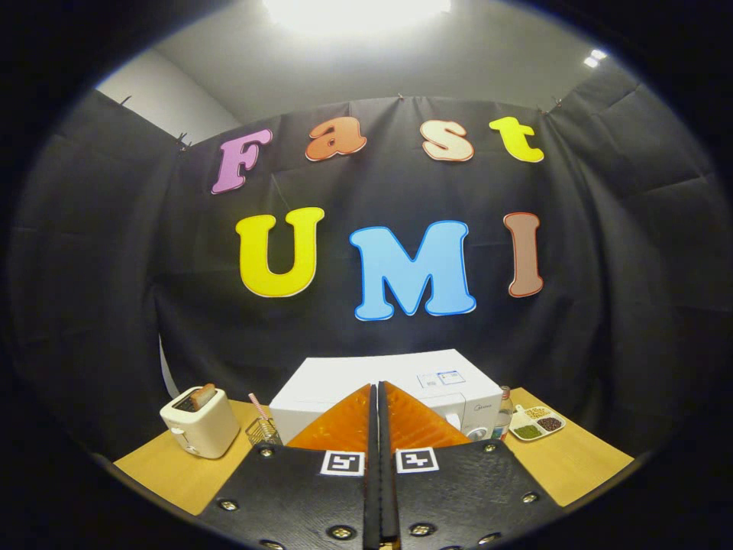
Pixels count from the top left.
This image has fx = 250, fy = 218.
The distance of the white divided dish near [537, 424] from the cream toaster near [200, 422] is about 32.3 inches.
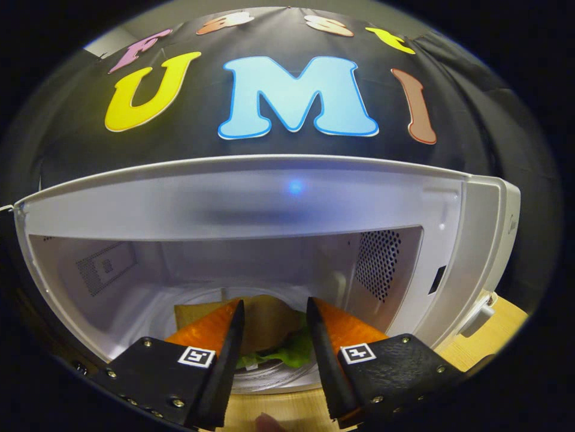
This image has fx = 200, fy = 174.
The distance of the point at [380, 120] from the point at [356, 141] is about 4.1 inches.
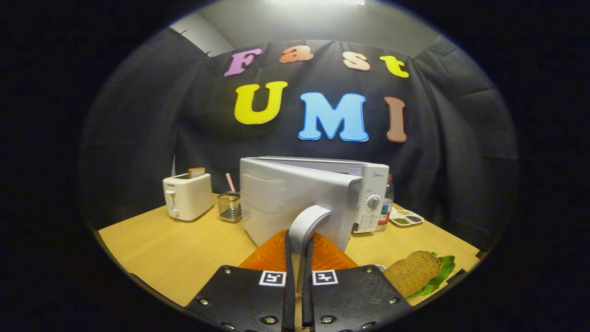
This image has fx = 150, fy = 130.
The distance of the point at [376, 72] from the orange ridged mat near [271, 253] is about 43.7 inches.
